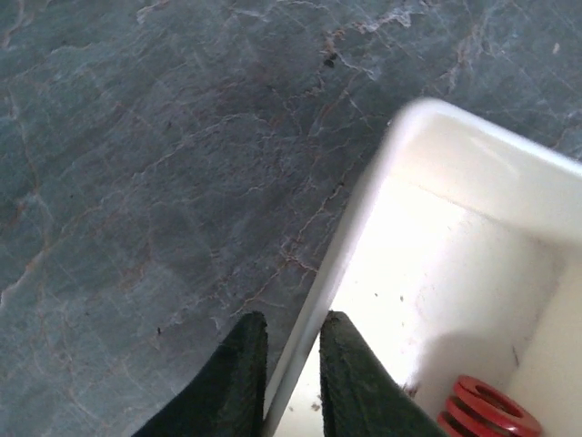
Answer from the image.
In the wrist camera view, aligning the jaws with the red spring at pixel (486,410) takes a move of 0.071 m right and 0.050 m down.
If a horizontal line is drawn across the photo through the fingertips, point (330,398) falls below it.
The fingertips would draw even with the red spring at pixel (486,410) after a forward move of 0.019 m.
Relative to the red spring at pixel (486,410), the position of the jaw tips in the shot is higher.
